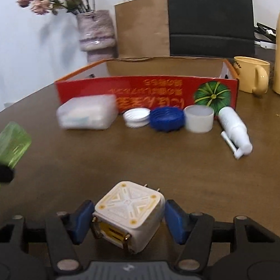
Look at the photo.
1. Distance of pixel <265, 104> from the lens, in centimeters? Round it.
37 centimeters
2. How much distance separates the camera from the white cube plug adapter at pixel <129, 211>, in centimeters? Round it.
12 centimeters
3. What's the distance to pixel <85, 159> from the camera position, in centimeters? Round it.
25 centimeters
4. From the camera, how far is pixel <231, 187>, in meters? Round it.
0.19 meters
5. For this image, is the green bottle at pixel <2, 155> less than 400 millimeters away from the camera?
Yes
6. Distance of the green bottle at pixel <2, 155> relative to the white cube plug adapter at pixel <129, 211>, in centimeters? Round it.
12 centimeters
